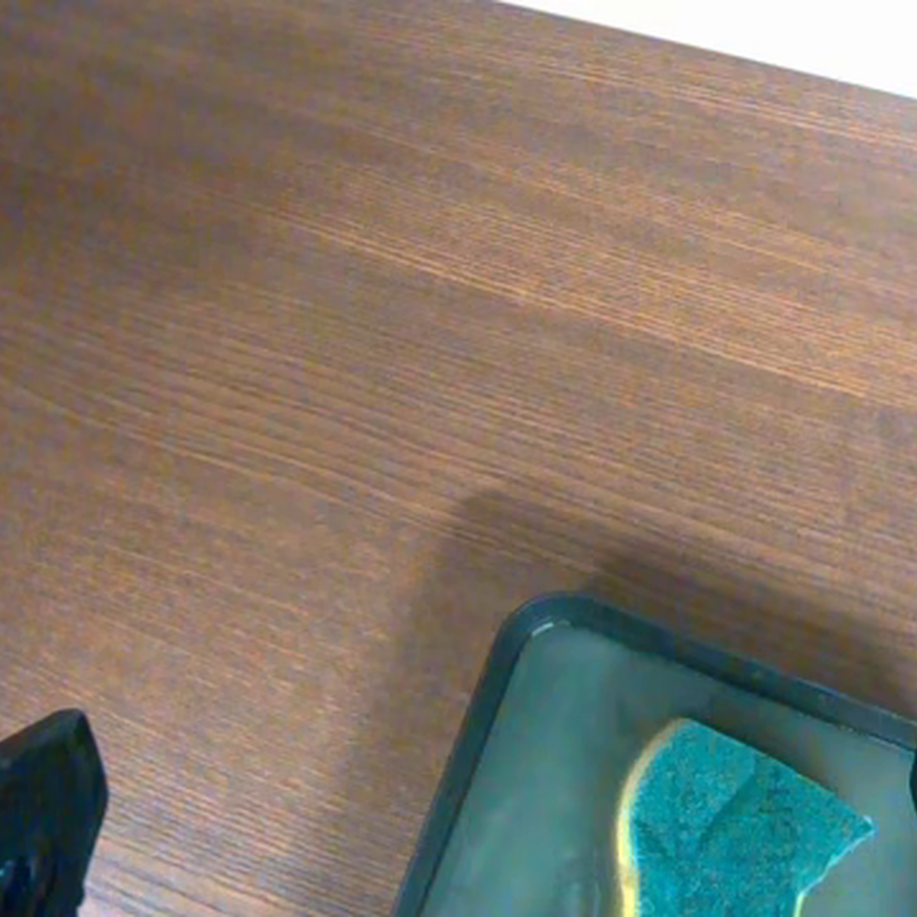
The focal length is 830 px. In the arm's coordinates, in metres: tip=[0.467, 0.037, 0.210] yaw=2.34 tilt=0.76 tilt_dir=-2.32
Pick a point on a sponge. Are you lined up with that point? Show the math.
Sponge: at (734, 831)
Going straight down, the gripper lands at: (536, 729)
Error right in the image ≈ 0.064 m
Error up in the image ≈ -0.031 m
Image right, in the arm's axes = (cos(yaw), sin(yaw)) = (cos(2.34), sin(2.34)) = (-0.696, 0.718)
Image up, in the arm's axes = (-sin(yaw), cos(yaw)) = (-0.718, -0.696)
Move = error right × image right + error up × image up = 0.064 × (-0.696, 0.718) + (-0.031) × (-0.718, -0.696) = (-0.022, 0.068) m
New position = tip + move = (0.467, 0.037) + (-0.022, 0.068) = (0.445, 0.105) m
Distance to move = √((-0.022)² + 0.068²) = 0.071 m
Lined up (within 0.02 m)? 0.071 ≥ 0.02, so no
